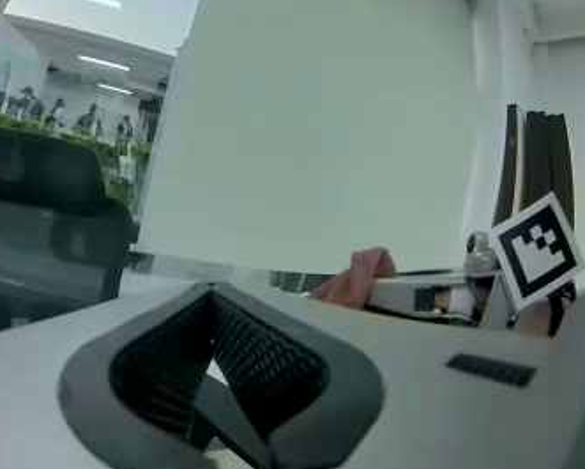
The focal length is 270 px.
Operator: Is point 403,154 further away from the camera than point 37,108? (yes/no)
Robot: yes
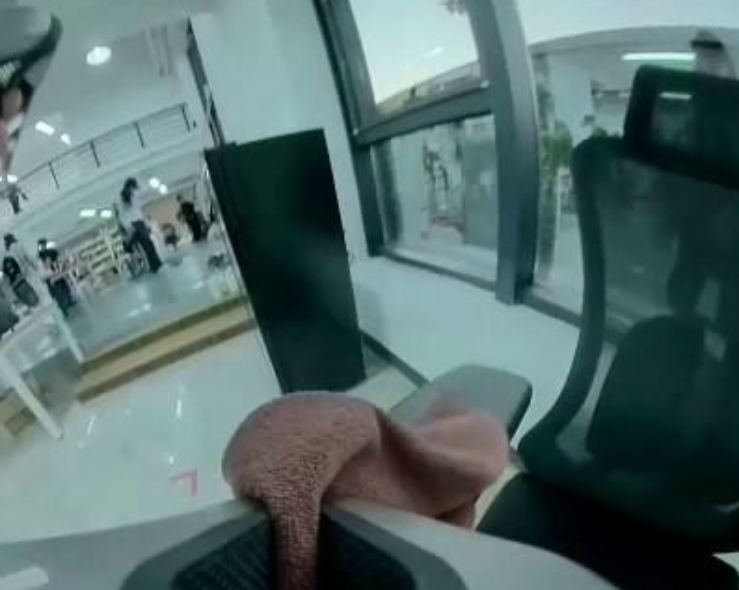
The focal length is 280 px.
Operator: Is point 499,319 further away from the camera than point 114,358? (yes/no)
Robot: no
